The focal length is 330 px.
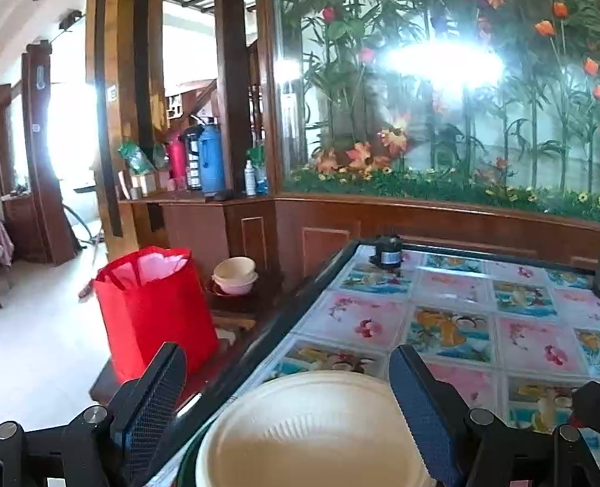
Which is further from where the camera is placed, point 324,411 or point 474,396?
point 474,396

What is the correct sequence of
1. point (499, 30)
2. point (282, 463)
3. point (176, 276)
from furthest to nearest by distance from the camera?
1. point (499, 30)
2. point (176, 276)
3. point (282, 463)

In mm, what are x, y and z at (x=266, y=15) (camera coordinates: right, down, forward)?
(-147, -1085, 1317)

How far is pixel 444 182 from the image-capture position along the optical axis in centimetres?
133.5

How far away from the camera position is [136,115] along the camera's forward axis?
184.0 centimetres

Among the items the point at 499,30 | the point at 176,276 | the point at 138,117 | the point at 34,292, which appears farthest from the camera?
the point at 34,292

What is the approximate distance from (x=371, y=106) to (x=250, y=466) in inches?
56.47

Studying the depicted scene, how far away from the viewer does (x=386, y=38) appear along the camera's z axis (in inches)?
48.35

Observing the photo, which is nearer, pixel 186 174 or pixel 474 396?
pixel 474 396

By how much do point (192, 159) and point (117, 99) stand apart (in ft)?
2.164

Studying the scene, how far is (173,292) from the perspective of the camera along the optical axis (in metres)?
0.625

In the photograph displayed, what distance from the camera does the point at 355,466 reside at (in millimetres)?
193

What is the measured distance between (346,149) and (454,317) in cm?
110.3

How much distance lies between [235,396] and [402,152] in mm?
1268

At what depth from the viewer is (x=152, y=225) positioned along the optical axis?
205.9 centimetres

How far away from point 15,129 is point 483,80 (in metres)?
4.668

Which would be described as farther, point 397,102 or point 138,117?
point 138,117

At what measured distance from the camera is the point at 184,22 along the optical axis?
131.08 inches

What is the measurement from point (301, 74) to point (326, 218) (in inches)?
27.28

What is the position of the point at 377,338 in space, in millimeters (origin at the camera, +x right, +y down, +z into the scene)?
(107, 130, 439)

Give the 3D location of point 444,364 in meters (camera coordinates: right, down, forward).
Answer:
(0.183, 0.148, 0.373)

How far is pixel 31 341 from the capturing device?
1582 mm

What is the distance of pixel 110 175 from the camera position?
6.272ft
